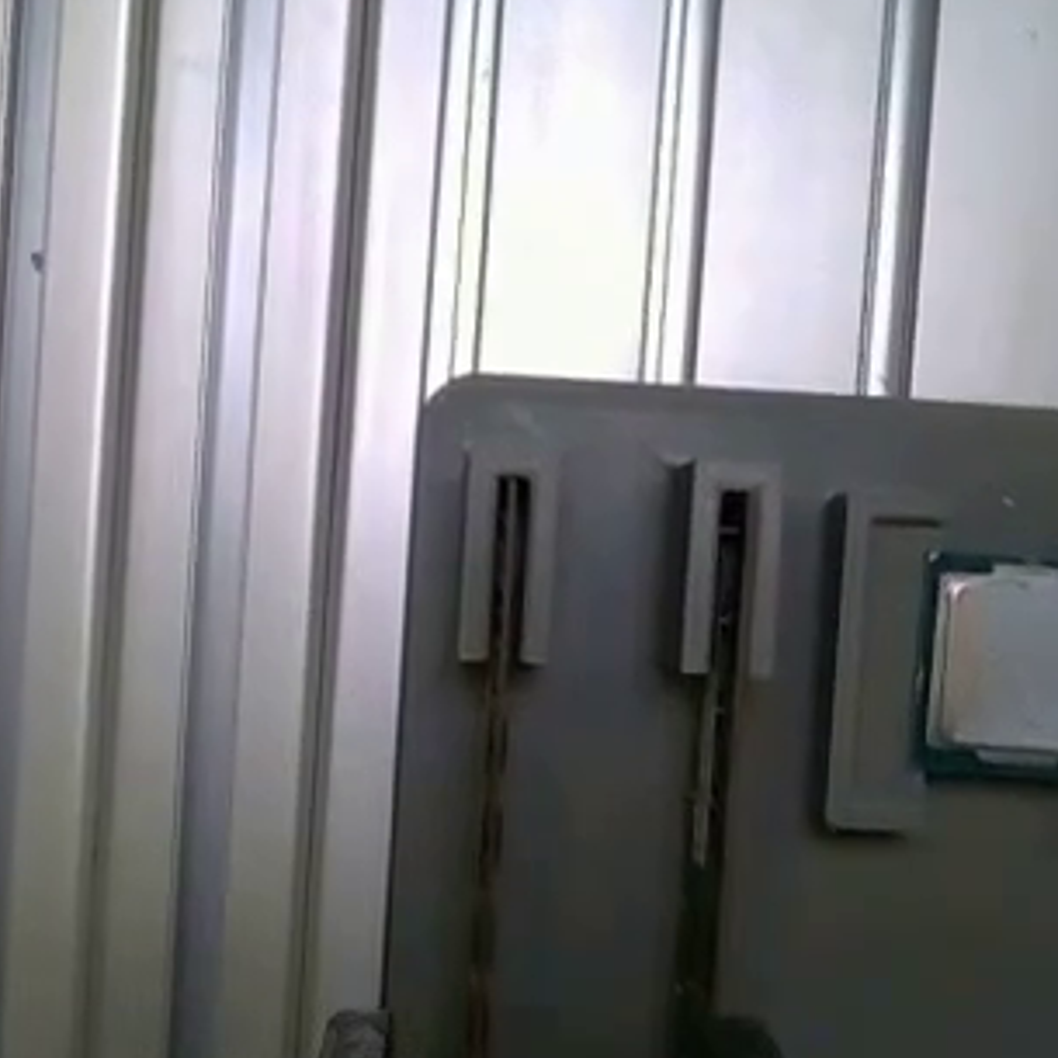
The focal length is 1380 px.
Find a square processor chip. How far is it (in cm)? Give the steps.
Position in the image: (1028, 636)
Opposite edges: (1019, 780), (1033, 562)
Size in pixels = √((1033 - 1019)² + (780 - 562)²) = 218 px
Real size ≈ 3.7 cm
Depth = focal length · real size / size in pixels = 1380 · 3.7 / 218 = 23.4 cm
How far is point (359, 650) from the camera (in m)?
0.25
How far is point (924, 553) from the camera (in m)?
0.23
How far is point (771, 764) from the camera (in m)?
0.24
